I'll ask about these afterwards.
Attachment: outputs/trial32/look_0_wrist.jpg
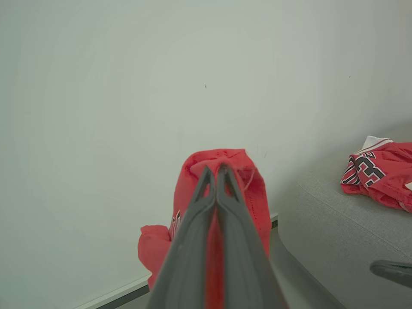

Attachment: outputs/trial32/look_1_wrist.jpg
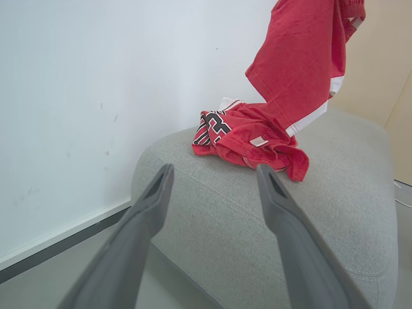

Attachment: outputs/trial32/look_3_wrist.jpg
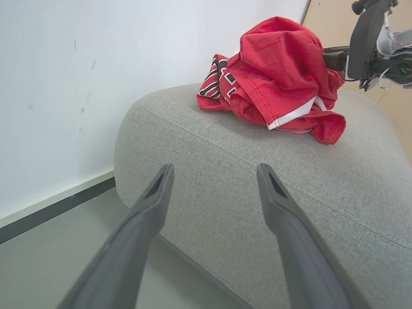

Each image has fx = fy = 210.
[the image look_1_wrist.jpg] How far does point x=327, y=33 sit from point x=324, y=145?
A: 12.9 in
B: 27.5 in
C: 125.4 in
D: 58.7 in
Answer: A
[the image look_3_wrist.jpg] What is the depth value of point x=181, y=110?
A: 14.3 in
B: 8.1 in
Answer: A
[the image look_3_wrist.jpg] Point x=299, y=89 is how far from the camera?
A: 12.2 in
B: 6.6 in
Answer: A
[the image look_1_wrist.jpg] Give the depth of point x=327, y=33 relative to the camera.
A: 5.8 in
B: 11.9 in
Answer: B
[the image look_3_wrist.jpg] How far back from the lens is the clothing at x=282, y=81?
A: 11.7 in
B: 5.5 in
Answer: A
